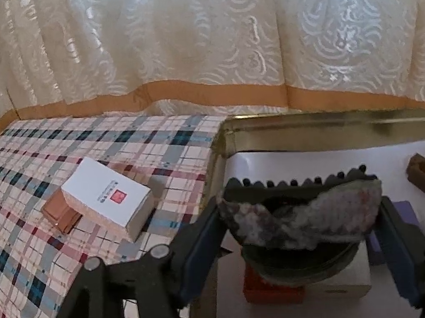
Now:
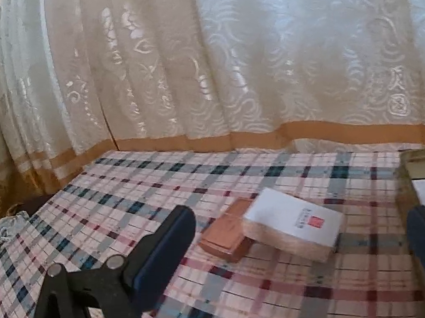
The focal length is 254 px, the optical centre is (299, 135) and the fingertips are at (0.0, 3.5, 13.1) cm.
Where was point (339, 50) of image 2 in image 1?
[186, 2]
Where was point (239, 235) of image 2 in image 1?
[66, 206]
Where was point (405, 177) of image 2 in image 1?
[219, 149]
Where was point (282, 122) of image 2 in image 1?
[142, 83]
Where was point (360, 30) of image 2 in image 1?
out of view
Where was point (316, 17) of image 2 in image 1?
out of view
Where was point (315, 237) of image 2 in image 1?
[112, 214]
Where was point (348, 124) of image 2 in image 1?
[202, 84]
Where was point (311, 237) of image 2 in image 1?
[108, 213]
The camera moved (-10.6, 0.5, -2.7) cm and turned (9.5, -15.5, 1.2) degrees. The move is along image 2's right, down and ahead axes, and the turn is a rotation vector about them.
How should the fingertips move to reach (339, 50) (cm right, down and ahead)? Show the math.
In image 1: (186, 2)
Lens distortion: too large to triangulate
Depth by eye ≈ 30.1 cm
Right of the camera ≈ 5.0 cm
Down from the camera ≈ -10.6 cm
Offset = (right, down, depth) - fingertips = (5.0, -10.6, 30.1) - (0.0, 3.5, 13.1) = (5.0, -14.1, 17.0) cm
Would closing now pinch that exact spot? no
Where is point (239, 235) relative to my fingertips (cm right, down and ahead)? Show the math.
In image 1: (66, 206)
Lens distortion: too large to triangulate
Depth by eye ≈ 20.8 cm
Right of the camera ≈ -5.3 cm
Down from the camera ≈ 8.9 cm
Offset = (right, down, depth) - fingertips = (-5.3, 8.9, 20.8) - (0.0, 3.5, 13.1) = (-5.3, 5.4, 7.7) cm
Would closing now pinch that exact spot? no
